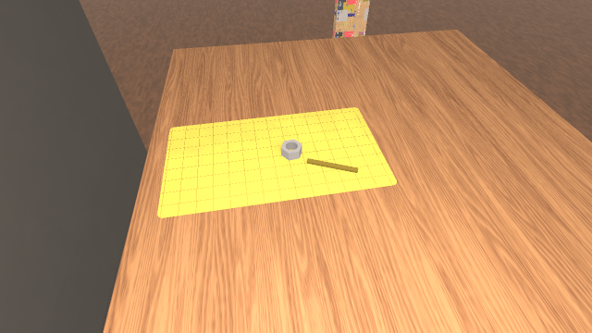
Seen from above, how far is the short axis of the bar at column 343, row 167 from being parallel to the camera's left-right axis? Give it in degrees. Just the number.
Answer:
74
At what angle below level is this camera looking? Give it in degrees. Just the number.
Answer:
45
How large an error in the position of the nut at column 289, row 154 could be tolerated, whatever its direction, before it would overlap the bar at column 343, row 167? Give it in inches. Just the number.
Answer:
0.7
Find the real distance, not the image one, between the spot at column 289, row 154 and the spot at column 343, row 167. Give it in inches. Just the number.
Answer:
4.3
